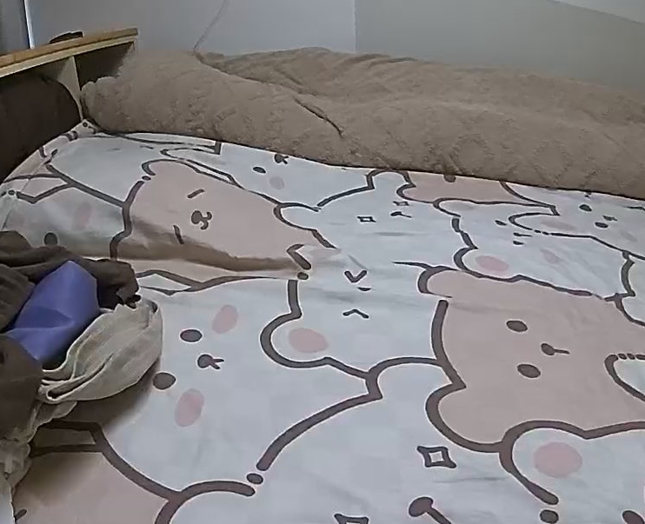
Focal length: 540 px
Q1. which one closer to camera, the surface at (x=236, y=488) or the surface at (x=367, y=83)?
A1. surface at (x=236, y=488)

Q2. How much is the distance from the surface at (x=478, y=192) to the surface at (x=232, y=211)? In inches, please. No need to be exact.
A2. 19

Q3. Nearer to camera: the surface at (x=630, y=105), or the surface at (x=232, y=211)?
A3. surface at (x=232, y=211)

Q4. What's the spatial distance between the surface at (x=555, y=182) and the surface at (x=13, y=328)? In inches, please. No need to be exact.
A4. 39

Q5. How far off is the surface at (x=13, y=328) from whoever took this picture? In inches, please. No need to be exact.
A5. 17

